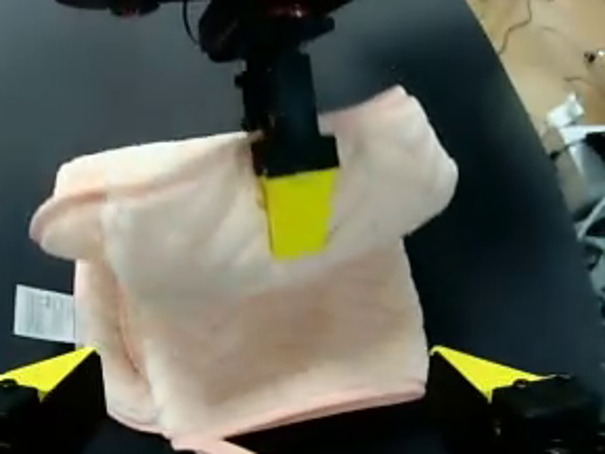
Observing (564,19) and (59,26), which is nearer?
(59,26)

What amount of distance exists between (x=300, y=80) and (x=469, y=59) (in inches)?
13.00

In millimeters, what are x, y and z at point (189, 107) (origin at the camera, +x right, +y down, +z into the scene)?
(-88, -94, 333)

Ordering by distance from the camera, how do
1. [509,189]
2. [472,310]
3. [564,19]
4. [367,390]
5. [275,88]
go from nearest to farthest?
[275,88]
[367,390]
[472,310]
[509,189]
[564,19]

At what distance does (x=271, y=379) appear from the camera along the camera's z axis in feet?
0.73

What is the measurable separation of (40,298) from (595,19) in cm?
278.3

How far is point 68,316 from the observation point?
0.24m

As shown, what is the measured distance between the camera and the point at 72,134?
12.04 inches

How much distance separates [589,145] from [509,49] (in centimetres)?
81.7

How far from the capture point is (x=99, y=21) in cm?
36.8

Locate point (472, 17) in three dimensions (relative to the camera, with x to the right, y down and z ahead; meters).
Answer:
(0.203, -0.237, 0.449)

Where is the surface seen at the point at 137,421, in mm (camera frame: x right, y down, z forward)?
(-89, 112, 221)

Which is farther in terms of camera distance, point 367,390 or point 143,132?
point 143,132

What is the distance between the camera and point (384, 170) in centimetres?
18.2

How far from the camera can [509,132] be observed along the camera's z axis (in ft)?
1.21

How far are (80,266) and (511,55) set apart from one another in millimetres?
1827

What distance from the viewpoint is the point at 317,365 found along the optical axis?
0.733ft

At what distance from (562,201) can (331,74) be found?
0.23m

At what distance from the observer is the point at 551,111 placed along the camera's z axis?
4.858ft

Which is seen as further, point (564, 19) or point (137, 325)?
point (564, 19)

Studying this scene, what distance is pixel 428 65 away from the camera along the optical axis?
394 mm

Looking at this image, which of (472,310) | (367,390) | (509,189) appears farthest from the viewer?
(509,189)

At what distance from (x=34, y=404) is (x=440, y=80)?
0.40m
